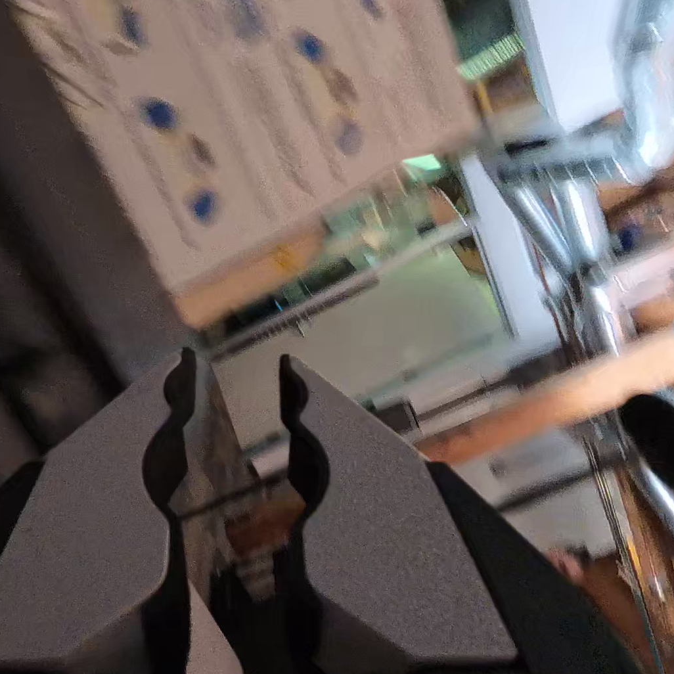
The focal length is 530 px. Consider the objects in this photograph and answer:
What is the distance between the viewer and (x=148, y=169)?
1.386 ft

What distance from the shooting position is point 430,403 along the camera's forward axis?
4481mm

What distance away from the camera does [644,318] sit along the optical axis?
3688mm

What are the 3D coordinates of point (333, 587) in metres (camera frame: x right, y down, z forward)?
(-0.001, 0.034, 0.069)

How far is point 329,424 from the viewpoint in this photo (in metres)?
0.10

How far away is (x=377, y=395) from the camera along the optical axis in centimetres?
444.5

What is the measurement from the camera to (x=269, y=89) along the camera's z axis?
1.536ft

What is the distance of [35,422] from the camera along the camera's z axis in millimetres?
209

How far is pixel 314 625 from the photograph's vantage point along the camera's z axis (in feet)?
0.22

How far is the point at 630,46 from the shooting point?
2624mm
